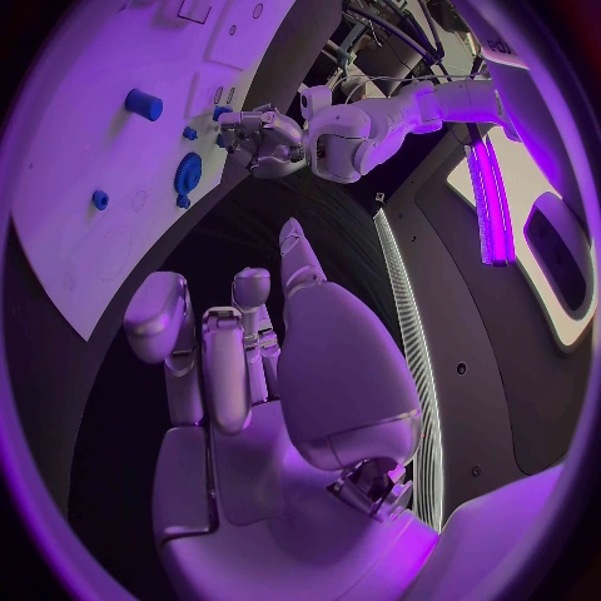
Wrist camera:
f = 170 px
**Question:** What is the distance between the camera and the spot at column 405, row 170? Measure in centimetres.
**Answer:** 217.3

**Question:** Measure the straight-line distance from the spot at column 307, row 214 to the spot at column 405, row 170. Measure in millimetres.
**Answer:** 2213

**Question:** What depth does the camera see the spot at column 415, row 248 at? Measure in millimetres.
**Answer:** 1724

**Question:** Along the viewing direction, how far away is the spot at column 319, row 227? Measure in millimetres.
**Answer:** 1439

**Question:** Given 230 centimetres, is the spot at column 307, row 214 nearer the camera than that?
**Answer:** Yep.

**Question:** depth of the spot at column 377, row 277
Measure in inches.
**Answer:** 67.7

